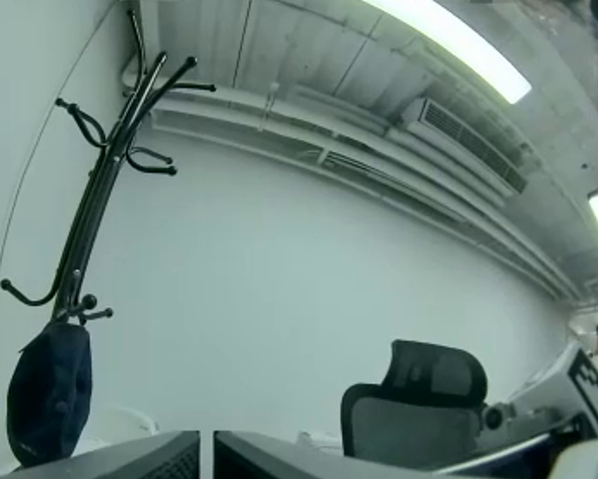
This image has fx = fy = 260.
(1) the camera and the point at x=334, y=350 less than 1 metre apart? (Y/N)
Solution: N
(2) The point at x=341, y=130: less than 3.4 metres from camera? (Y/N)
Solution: Y
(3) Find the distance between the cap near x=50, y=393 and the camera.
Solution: about 0.18 metres
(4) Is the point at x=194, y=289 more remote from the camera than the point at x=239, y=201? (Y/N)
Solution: N
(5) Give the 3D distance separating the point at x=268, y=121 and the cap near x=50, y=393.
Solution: about 2.01 metres
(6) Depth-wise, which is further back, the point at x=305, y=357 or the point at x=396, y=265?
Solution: the point at x=396, y=265
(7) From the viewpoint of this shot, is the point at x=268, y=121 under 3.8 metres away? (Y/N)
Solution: Y
